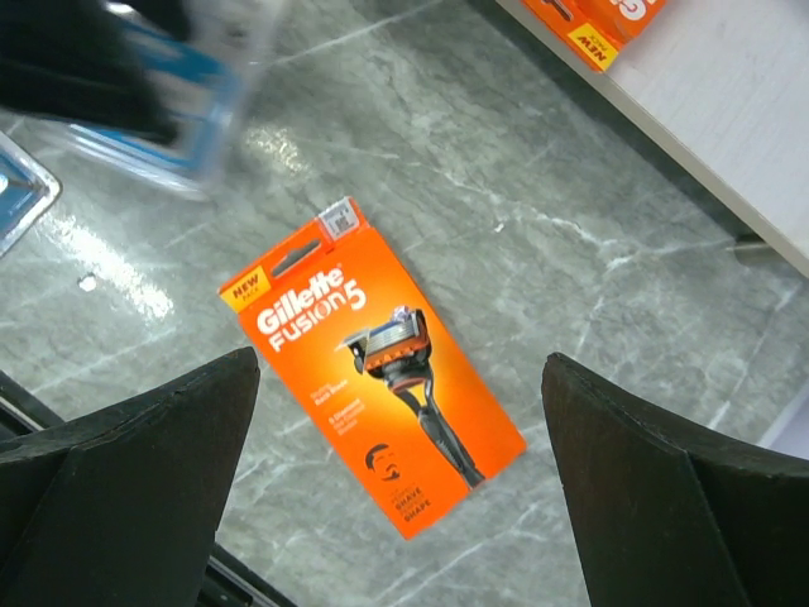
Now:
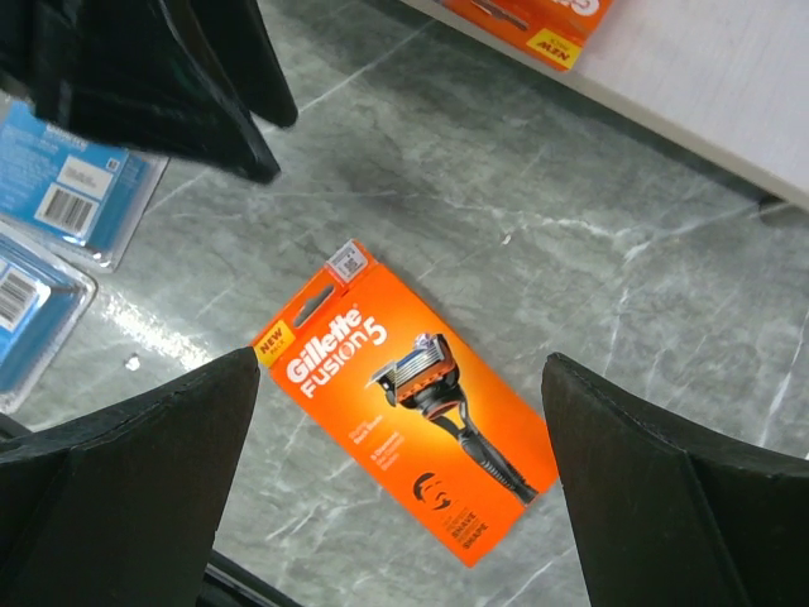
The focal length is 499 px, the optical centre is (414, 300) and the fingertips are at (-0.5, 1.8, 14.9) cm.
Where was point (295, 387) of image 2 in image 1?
[263, 339]
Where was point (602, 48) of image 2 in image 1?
[636, 57]
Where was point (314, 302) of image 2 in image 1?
[296, 254]
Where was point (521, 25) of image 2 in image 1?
[565, 14]
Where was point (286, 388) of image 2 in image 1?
[253, 338]
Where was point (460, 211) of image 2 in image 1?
[459, 190]
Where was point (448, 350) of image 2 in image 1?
[424, 327]
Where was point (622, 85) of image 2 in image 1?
[646, 98]
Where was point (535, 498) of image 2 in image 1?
[481, 483]
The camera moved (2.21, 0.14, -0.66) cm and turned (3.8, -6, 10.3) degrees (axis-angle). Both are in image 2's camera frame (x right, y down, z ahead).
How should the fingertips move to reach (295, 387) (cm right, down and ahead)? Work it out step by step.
Match in image 1: (263, 339)
Lens distortion: small
With the camera's turn undone = (263, 339) rotated by (-3.8, 6, -10.3) degrees = (329, 392)
Parallax in x = 329 - 295 = 34 px
Pixels from centre = 329 - 414 = -85 px
Depth = (focal length * move right - pixels from centre * move ahead) / parallax = (499 * 2.21 - (-85) * (-0.66)) / 34 = (1102.79 - 56.1) / 34 = 1046.69 / 34 = 30.8 cm
Right of the camera = (x - centre x) * depth / focal length = (295 - 414) * 30.8 / 499 = -7.3 cm
Down from the camera = (y - centre y) * depth / focal length = (387 - 300) * 30.8 / 499 = 5.4 cm
From the fingertips = (right, down, depth) - fingertips = (-7.3, 5.4, 30.8) - (-0.5, 1.8, 14.9) = (-6.8, 3.6, 15.9) cm
If I closed now, would that point be between the fingertips? no
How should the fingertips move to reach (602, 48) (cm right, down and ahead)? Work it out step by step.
Match in image 1: (636, 57)
Lens distortion: small
With the camera's turn undone = (636, 57) rotated by (-3.8, 6, -10.3) degrees = (647, 46)
Parallax in x = 647 - 602 = 45 px
Pixels from centre = 647 - 414 = 233 px
Depth = (focal length * move right - pixels from centre * move ahead) / parallax = (499 * 2.21 - 233 * (-0.66)) / 45 = (1102.79 - (-153.78)) / 45 = 1256.57 / 45 = 27.9 cm
Right of the camera ~ 10.6 cm
Down from the camera ~ -14.3 cm
From the fingertips = (right, down, depth) - fingertips = (10.6, -14.3, 27.9) - (-0.5, 1.8, 14.9) = (11.1, -16.1, 13.0) cm
If I closed now, would that point be between the fingertips? no
